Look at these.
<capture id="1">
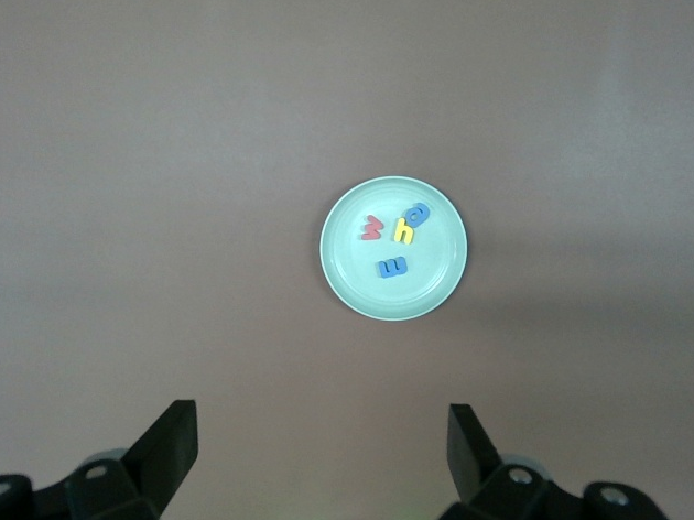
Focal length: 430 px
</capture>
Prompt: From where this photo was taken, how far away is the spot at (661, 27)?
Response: Approximately 53.5 cm.

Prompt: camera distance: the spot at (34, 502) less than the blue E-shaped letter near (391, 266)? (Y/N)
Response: Y

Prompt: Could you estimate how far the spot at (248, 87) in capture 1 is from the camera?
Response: That's 58.7 cm.

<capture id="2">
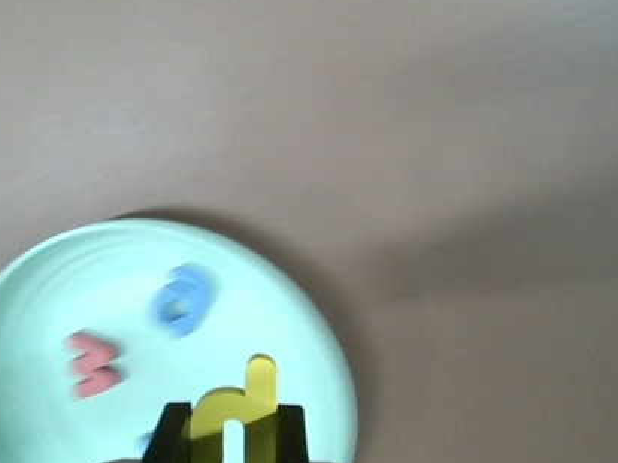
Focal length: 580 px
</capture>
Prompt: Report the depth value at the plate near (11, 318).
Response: Estimated at 28.9 cm.

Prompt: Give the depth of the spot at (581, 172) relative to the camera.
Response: The depth is 26.8 cm.

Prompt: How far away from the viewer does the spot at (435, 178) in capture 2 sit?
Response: The spot at (435, 178) in capture 2 sits about 27.3 cm away.

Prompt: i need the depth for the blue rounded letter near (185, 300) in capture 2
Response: It's about 28.4 cm away.

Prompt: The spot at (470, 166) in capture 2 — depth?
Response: Looks like 27.0 cm.

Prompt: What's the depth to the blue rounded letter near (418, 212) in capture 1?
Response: I'd estimate 58.6 cm.

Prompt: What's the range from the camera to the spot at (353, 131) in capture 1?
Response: Close to 58.6 cm.

